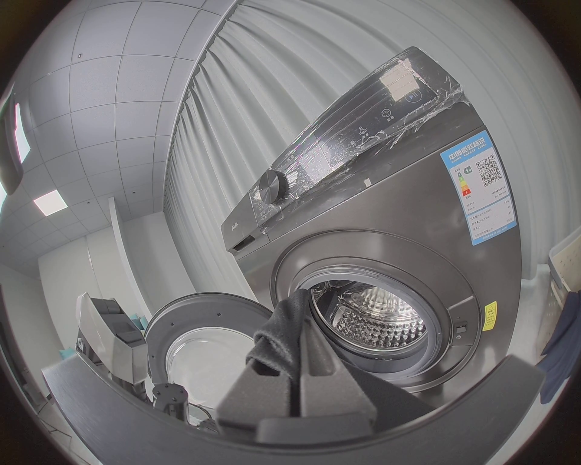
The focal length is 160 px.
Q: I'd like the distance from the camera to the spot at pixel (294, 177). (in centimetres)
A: 23.5 centimetres
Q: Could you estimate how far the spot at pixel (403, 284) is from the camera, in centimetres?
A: 18.8 centimetres
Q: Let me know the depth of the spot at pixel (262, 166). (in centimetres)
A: 93.5 centimetres
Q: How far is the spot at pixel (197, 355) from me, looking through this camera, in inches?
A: 11.1 inches
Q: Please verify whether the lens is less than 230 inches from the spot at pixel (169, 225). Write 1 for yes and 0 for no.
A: 1
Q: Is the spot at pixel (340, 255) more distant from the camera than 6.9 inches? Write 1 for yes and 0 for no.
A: 1
